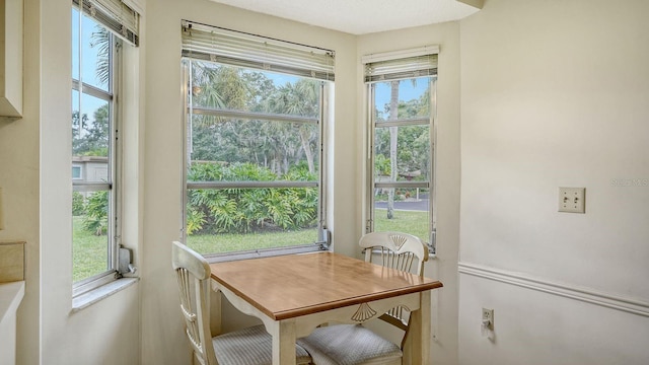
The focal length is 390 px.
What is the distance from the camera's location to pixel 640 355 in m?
1.58

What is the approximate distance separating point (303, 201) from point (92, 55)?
4.90 feet

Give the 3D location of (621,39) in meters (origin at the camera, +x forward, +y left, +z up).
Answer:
(1.64, -1.25, 0.60)

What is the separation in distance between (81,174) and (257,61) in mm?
1220

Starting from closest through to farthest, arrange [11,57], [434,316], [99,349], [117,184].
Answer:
[11,57], [99,349], [117,184], [434,316]

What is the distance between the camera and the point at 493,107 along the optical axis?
84.3 inches

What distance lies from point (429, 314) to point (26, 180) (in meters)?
1.61

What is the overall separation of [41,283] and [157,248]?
79cm

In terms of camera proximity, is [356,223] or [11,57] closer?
[11,57]

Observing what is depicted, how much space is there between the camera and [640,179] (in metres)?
1.59

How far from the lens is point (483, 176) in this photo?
220 centimetres

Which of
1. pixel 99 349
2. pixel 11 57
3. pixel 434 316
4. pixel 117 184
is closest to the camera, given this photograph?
pixel 11 57

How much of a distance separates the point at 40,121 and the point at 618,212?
2219 millimetres

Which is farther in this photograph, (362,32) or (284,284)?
(362,32)

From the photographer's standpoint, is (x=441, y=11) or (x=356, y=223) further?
(x=356, y=223)

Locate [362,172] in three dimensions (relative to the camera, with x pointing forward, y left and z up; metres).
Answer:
(2.79, -0.27, 0.07)

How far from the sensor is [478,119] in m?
2.22

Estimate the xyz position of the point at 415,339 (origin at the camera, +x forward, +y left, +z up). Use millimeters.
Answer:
(1726, -400, -691)

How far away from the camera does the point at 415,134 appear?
8.63 feet

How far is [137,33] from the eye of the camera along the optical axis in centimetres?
195

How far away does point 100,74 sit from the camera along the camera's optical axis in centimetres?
181

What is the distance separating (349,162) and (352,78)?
598 mm

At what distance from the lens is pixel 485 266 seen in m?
2.16
